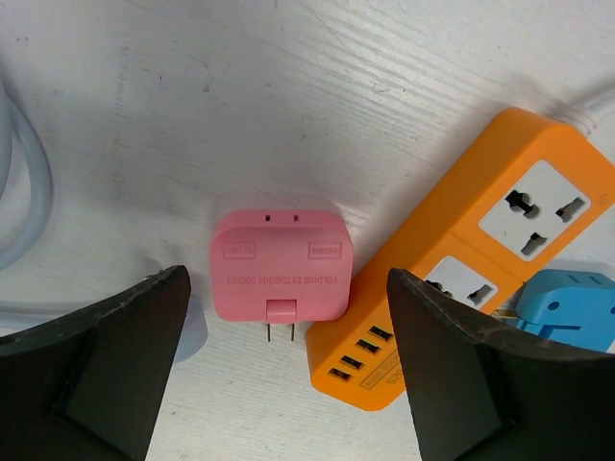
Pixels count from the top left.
the pink plug less than 4.5 centimeters from the end effector fingertips
(yes/no)
yes
How far do I shift left or right to line up with the orange power strip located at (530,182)? Use a full sentence.
The horizontal offset in the image from the tool tip to the orange power strip is 9.4 centimeters to the right.
I'd like the distance from the camera to the orange power strip. Use a full sentence.
The depth of the orange power strip is 14.3 centimeters.
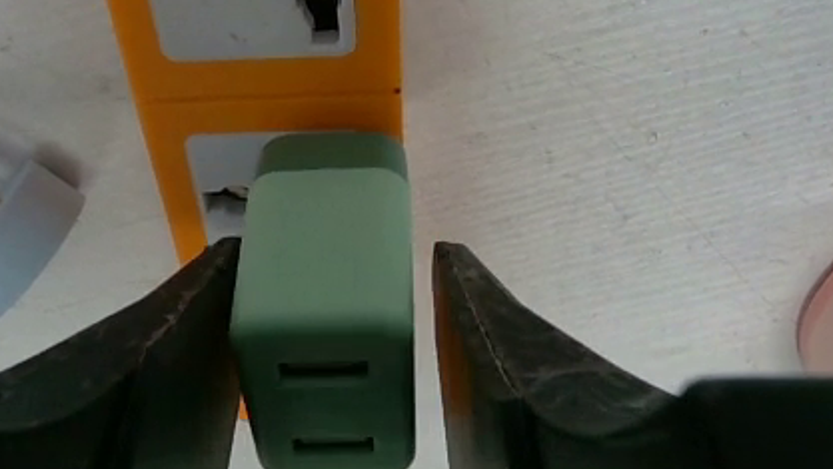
I'd like the distance from the camera to the sage-green block-shaped plastic plug. Use a full sentence.
The depth of the sage-green block-shaped plastic plug is 12.1 centimeters.
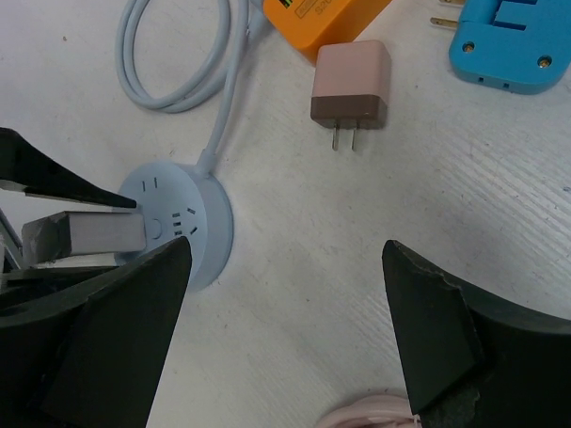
I'd like the distance from the camera to the blue adapter. Use a full sentence.
The depth of the blue adapter is 17.9 centimeters.
